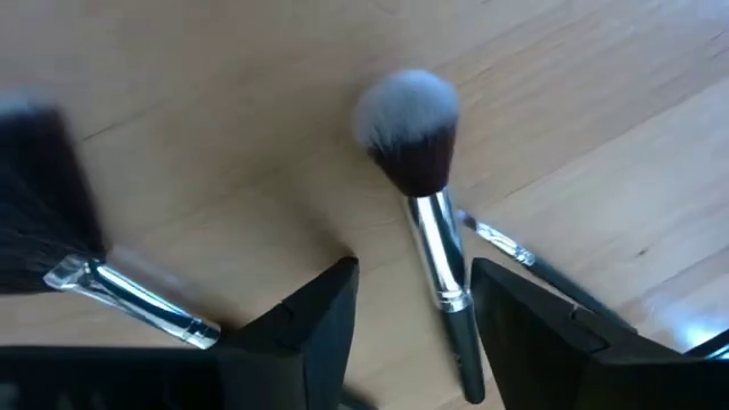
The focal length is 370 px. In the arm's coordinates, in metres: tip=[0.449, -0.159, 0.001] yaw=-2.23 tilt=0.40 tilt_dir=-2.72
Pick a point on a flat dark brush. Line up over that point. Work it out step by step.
Flat dark brush: at (41, 205)
Spot straight below the gripper: (401, 273)
Gap right in the picture ≈ -0.076 m
Gap up in the picture ≈ 0.038 m
Picture right, in the arm's axes = (cos(yaw), sin(yaw)) = (cos(-2.23), sin(-2.23)) = (-0.612, -0.790)
Picture up, in the arm's axes = (-sin(yaw), cos(yaw)) = (0.790, -0.612)
Move = gap right × picture right + gap up × picture up = -0.076 × (-0.612, -0.790) + 0.038 × (0.790, -0.612) = (0.077, 0.037) m
New position = tip + move = (0.449, -0.159) + (0.077, 0.037) = (0.526, -0.122) m
Distance to move = √(0.077² + 0.037²) = 0.085 m
Lined up already (within 0.02 m)? 0.085 ≥ 0.02, so no
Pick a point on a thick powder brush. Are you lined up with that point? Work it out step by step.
Thick powder brush: at (416, 148)
Spot straight below the gripper: (401, 273)
Gap right in the picture ≈ 0.000 m
Gap up in the picture ≈ 0.041 m
Picture right, in the arm's axes = (cos(yaw), sin(yaw)) = (cos(-2.23), sin(-2.23)) = (-0.612, -0.790)
Picture up, in the arm's axes = (-sin(yaw), cos(yaw)) = (0.790, -0.612)
Move = gap right × picture right + gap up × picture up = 0.000 × (-0.612, -0.790) + 0.041 × (0.790, -0.612) = (0.032, -0.025) m
New position = tip + move = (0.449, -0.159) + (0.032, -0.025) = (0.481, -0.184) m
Distance to move = √(0.032² + (-0.025)²) = 0.041 m
Lined up (within 0.02 m)? 0.041 ≥ 0.02, so no
